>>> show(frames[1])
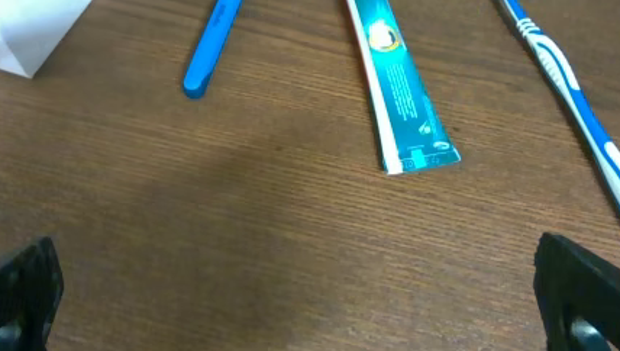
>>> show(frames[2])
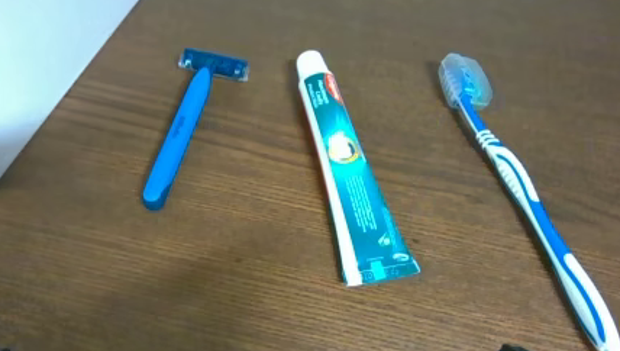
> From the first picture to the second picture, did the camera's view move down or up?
up
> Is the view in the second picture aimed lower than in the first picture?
no
